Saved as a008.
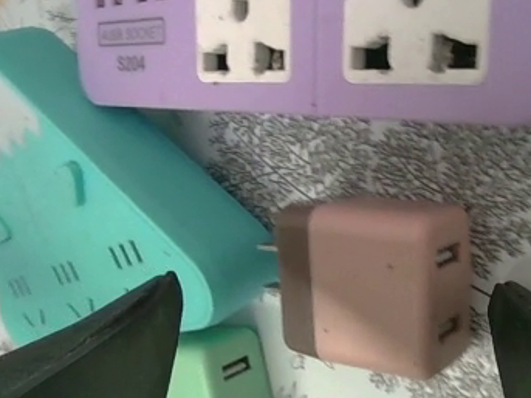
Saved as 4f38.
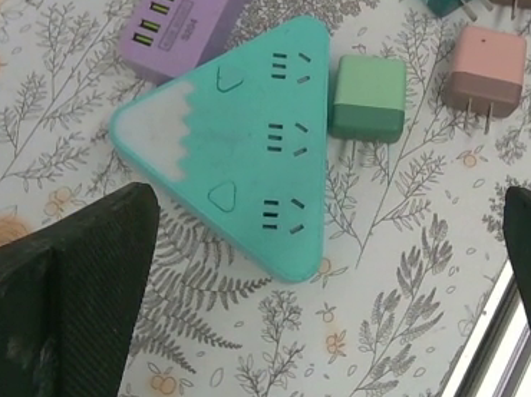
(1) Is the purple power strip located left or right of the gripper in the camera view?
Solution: left
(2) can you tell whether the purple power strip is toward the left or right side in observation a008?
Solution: right
